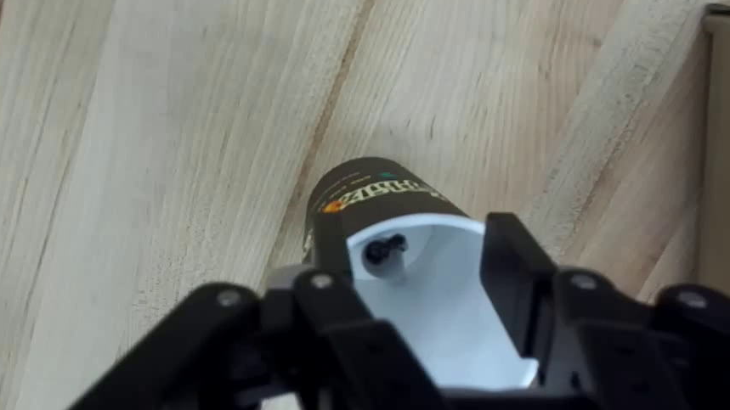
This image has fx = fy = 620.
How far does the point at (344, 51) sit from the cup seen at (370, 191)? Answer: 8 centimetres.
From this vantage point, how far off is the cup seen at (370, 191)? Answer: 24 centimetres.
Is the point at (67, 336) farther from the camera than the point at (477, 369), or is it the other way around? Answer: The point at (67, 336).
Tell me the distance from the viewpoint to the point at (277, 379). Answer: 12 centimetres.
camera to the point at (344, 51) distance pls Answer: 28 centimetres.
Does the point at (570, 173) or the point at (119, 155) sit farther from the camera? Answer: The point at (570, 173).
